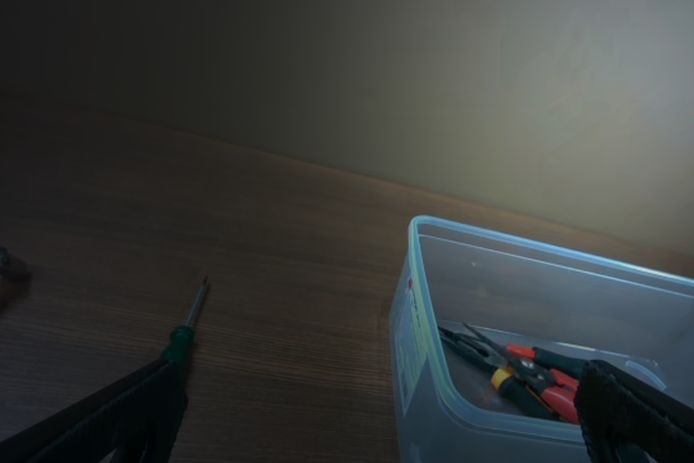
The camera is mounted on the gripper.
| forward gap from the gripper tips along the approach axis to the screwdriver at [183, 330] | 0.15 metres |
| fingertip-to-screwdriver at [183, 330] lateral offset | left 0.14 metres |
